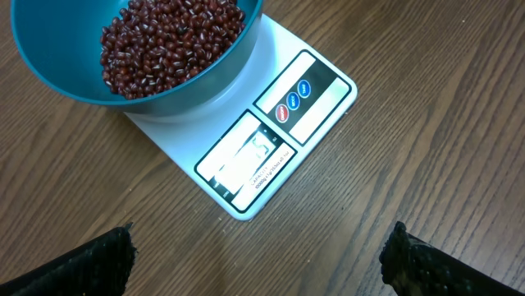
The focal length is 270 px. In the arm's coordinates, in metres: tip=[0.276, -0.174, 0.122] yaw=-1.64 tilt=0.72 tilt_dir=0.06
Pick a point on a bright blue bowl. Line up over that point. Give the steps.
Bright blue bowl: at (57, 25)
Spot straight below the gripper: (279, 229)
Offset right in the image ≈ -0.159 m
Offset up in the image ≈ 0.144 m
Image right, in the arm's axes = (cos(yaw), sin(yaw)) = (cos(-1.64), sin(-1.64)) = (-0.069, -0.998)
Image up, in the arm's axes = (-sin(yaw), cos(yaw)) = (0.998, -0.069)
Move = offset right × image right + offset up × image up = -0.159 × (-0.069, -0.998) + 0.144 × (0.998, -0.069) = (0.155, 0.149) m
Target = tip + move = (0.276, -0.174) + (0.155, 0.149) = (0.431, -0.025) m
Distance to move = √(0.155² + 0.149²) = 0.215 m
Lined up before moving (within 0.02 m)? 0.215 ≥ 0.02, so no
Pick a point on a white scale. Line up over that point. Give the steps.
White scale: at (239, 142)
Spot straight below the gripper: (279, 229)
Offset right in the image ≈ -0.032 m
Offset up in the image ≈ 0.069 m
Image right, in the arm's axes = (cos(yaw), sin(yaw)) = (cos(-1.64), sin(-1.64)) = (-0.069, -0.998)
Image up, in the arm's axes = (-sin(yaw), cos(yaw)) = (0.998, -0.069)
Move = offset right × image right + offset up × image up = -0.032 × (-0.069, -0.998) + 0.069 × (0.998, -0.069) = (0.071, 0.027) m
Target = tip + move = (0.276, -0.174) + (0.071, 0.027) = (0.347, -0.147) m
Distance to move = √(0.071² + 0.027²) = 0.076 m
Lined up before moving (within 0.02 m)? 0.076 ≥ 0.02, so no
